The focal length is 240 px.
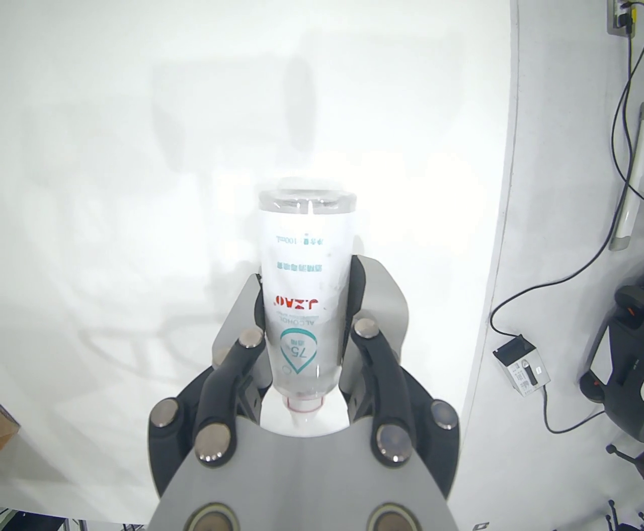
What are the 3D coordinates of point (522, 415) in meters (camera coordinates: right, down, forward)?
(0.967, 0.669, 1.033)

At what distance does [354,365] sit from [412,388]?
0.063ft

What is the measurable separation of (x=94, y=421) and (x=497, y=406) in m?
1.373

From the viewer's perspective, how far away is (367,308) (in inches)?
3.66

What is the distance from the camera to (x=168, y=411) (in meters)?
0.068

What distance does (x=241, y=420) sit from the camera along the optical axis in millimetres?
65

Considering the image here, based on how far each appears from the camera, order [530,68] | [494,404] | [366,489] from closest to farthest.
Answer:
[366,489], [530,68], [494,404]

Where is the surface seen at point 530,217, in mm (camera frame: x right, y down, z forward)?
(716, -163, 745)

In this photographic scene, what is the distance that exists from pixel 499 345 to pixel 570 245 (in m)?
0.439

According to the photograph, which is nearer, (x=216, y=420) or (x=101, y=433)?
(x=216, y=420)

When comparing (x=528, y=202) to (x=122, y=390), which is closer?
(x=122, y=390)

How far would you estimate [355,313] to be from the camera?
97 mm

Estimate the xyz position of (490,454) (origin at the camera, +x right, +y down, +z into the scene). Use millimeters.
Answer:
(869, 900, 1103)

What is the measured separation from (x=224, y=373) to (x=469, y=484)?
1.742 meters

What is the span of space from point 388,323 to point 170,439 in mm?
74

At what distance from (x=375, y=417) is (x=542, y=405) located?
1.520 m

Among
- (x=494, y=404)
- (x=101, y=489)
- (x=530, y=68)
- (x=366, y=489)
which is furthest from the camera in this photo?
(x=494, y=404)

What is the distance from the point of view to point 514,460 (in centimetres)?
111.6

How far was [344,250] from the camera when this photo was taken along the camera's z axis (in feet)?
0.305

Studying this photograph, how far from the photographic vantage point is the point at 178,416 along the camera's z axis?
0.221 ft

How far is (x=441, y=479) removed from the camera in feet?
0.188

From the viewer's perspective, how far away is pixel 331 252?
8.9 centimetres

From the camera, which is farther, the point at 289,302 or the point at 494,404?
the point at 494,404
